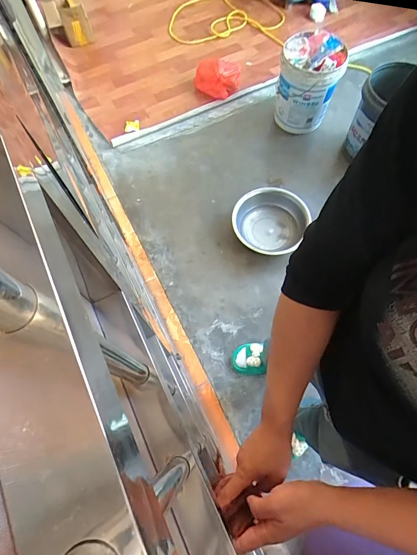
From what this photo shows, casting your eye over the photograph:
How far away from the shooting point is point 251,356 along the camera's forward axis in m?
1.257

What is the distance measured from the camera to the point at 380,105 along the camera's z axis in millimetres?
1466

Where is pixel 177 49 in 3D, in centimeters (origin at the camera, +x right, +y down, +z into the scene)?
(-18.1, -131.6, 188.8)

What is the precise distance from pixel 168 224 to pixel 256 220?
16.97 inches

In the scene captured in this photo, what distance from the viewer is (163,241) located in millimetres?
1547

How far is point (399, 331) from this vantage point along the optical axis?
0.245 m

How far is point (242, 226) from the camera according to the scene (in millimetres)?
1553

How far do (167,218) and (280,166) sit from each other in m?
0.665

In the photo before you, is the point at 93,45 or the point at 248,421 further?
the point at 93,45

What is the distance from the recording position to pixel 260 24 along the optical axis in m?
2.018

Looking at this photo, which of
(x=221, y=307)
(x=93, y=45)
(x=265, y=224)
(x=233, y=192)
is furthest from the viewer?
(x=93, y=45)

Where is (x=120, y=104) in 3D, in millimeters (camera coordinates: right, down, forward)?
(-511, -1008, 1900)

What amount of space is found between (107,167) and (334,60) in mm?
1185

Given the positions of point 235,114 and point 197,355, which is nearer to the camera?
point 197,355

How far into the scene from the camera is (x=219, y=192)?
169.7 centimetres

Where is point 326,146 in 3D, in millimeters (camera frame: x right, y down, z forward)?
(643, -714, 1779)

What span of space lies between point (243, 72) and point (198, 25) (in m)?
0.390

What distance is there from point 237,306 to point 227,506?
0.987m

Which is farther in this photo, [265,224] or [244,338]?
[265,224]

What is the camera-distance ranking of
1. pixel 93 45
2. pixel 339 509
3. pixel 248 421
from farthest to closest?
pixel 93 45 > pixel 248 421 > pixel 339 509

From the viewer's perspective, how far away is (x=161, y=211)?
1.639m

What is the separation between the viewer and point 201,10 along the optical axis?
187.2 centimetres

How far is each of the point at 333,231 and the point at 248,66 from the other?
1.998 metres
